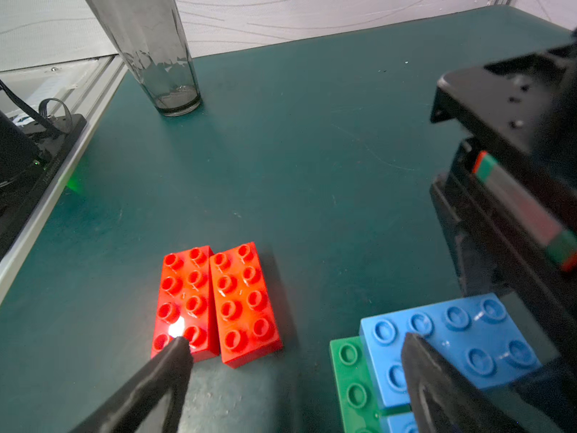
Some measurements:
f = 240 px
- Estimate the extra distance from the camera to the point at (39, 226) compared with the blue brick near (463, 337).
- by 11.6 cm
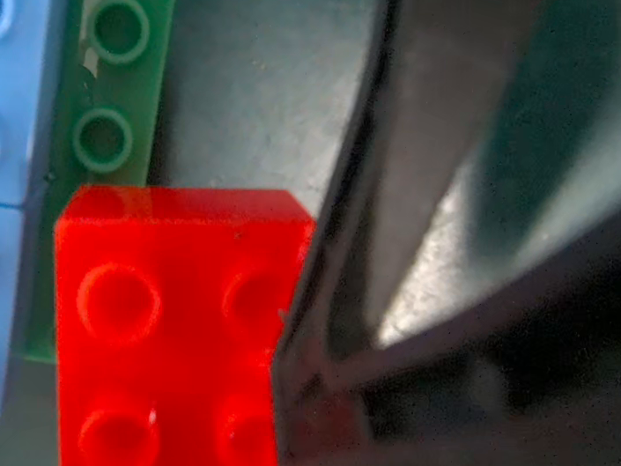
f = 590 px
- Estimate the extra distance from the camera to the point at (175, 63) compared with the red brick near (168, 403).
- by 3.4 cm
